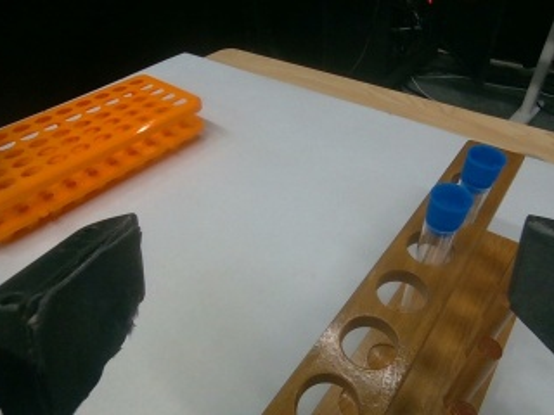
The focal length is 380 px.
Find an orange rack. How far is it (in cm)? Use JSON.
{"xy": [38, 165], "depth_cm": 33.0}
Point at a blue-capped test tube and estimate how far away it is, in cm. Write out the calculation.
Location: (449, 204)
Edge pixels: (426, 218), (456, 230)
Span in the image = sqrt((456 - 426)^2 + (230 - 218)^2) = 32 px
Physical span ≈ 1.3 cm
Distance from the camera = focal length * physical span / span in the image = 380 * 1.3 / 32 = 15.4 cm
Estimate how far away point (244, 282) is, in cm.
27.9
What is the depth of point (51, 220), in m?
0.35
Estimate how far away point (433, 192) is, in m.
0.15
